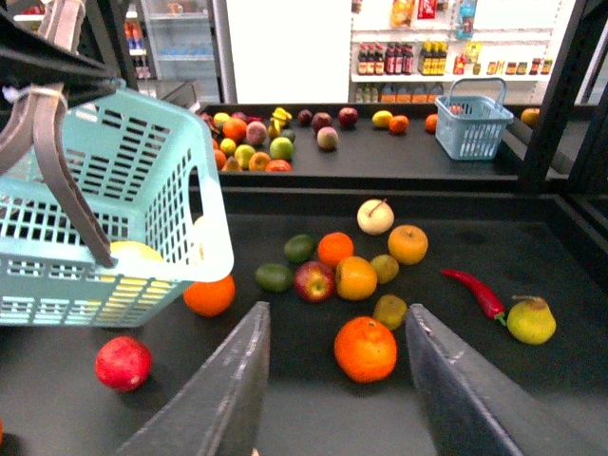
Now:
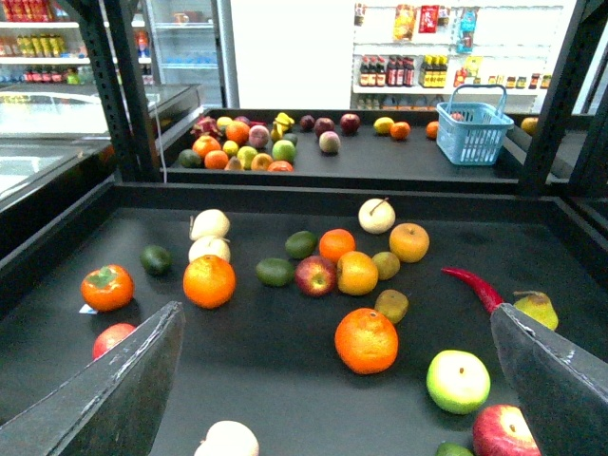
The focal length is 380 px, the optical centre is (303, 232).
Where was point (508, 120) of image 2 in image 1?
[508, 113]
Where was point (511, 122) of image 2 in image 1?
[511, 115]
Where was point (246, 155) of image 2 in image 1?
[244, 154]
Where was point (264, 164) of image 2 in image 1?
[262, 163]
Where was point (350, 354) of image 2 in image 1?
[349, 364]
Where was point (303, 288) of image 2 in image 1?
[302, 295]
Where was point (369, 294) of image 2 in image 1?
[368, 300]
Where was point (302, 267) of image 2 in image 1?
[301, 273]
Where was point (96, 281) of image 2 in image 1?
hidden
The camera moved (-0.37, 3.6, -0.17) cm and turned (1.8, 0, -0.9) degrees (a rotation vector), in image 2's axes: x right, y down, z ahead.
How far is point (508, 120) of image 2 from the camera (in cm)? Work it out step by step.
Match in image 1: (508, 113)
Lens distortion: small
Corrected for the turn = (508, 113) rotated by (-1.8, 0, 0.9) degrees = (508, 129)
Shift in y = 129 - 120 = 9 px, too small to triangulate
Depth: about 138.3 cm
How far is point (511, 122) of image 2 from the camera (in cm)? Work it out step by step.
Match in image 1: (511, 115)
Lens distortion: small
Corrected for the turn = (511, 115) rotated by (-1.8, 0, 0.9) degrees = (511, 131)
Shift in y = 131 - 122 = 9 px, too small to triangulate
Depth: about 134.6 cm
